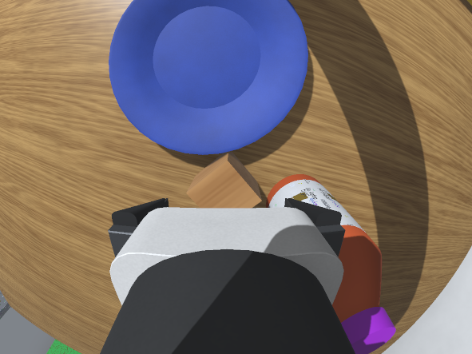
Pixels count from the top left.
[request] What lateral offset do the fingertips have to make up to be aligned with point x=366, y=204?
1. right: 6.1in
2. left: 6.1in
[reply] 1. right: 6.1in
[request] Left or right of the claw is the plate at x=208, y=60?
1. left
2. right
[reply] 1. left
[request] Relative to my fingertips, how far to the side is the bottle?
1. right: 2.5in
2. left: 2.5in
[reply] 1. right: 2.5in
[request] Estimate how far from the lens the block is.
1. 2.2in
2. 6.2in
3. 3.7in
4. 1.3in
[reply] 2. 6.2in
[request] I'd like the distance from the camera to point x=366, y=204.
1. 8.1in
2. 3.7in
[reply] 1. 8.1in
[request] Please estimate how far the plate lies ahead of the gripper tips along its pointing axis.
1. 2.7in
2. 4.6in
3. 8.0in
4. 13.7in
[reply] 1. 2.7in
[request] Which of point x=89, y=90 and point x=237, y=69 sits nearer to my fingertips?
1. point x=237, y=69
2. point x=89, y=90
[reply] 1. point x=237, y=69
